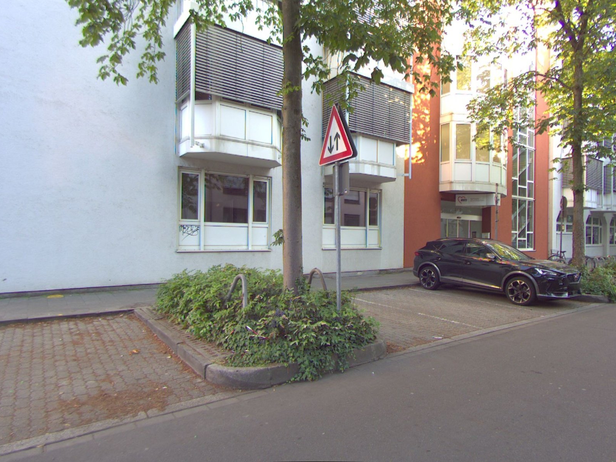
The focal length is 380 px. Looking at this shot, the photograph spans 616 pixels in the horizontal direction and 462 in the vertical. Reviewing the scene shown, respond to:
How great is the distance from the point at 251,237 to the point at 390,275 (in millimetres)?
4932

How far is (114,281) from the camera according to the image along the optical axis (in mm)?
9057

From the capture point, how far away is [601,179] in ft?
82.5

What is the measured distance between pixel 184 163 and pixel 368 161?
5.62 m

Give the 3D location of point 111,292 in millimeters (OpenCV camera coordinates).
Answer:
(-4342, 1313, 8505)

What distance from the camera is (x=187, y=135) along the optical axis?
28.6 feet

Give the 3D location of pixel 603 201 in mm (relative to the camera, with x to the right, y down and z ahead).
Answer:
(20240, -1917, 25315)

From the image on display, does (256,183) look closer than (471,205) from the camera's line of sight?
Yes

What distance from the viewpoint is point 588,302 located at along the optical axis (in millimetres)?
9110

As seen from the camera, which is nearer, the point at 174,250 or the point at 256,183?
the point at 174,250

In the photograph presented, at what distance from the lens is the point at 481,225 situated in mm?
19277

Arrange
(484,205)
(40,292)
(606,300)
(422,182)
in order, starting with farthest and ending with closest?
(484,205)
(422,182)
(606,300)
(40,292)

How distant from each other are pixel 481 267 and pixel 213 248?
716cm

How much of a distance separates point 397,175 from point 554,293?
7274 mm

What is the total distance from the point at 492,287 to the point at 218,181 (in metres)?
10.1

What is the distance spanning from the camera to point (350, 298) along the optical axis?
8964mm

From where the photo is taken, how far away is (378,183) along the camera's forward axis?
14.1 m

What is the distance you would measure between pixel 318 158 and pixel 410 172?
11084 mm

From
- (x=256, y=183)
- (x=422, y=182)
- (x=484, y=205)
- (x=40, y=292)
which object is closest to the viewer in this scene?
(x=40, y=292)

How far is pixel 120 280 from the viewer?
359 inches

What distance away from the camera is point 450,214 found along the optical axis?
58.7 ft

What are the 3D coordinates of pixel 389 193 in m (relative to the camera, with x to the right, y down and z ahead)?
(3.13, -1.39, 14.43)

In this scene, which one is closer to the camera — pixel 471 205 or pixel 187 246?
pixel 187 246
